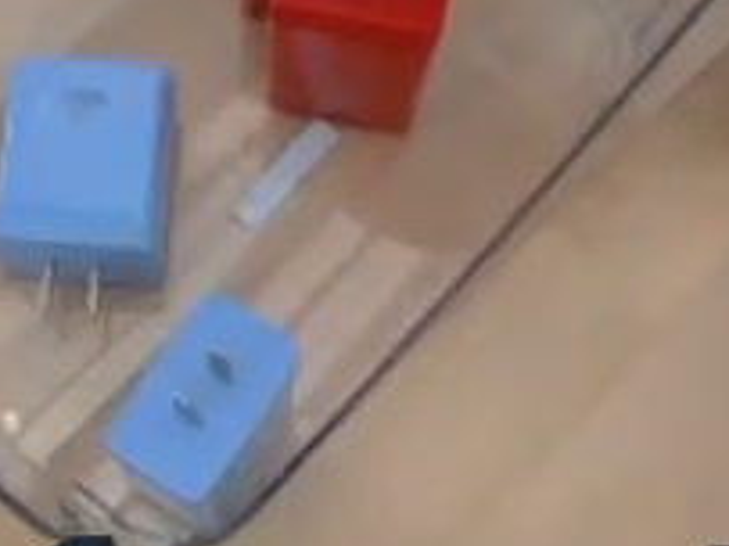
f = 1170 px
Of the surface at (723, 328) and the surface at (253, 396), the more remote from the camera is the surface at (723, 328).
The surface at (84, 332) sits 33.1 cm from the camera.
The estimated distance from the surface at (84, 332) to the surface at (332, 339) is 7.1 cm.
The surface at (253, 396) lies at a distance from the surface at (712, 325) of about 15.3 cm.
